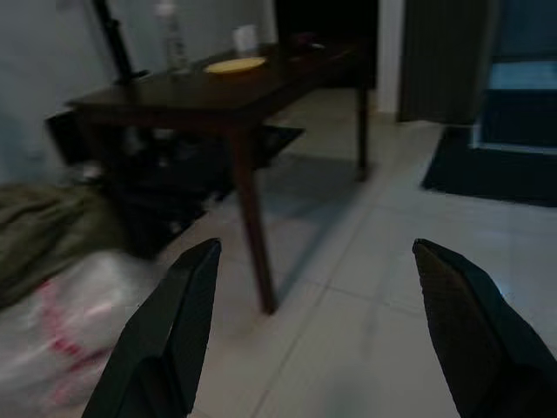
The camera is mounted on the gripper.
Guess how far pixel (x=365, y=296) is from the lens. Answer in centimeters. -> The camera is 113.9 centimeters from pixel (x=365, y=296).
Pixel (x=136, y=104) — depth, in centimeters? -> Depth: 95.9 centimeters.
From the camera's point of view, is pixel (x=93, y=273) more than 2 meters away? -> no
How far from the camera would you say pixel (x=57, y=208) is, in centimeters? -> I'd say 107.8 centimeters.
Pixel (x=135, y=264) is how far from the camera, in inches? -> I'd say 41.9 inches.
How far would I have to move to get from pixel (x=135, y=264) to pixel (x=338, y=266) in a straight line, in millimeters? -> Estimated: 685 millimeters.
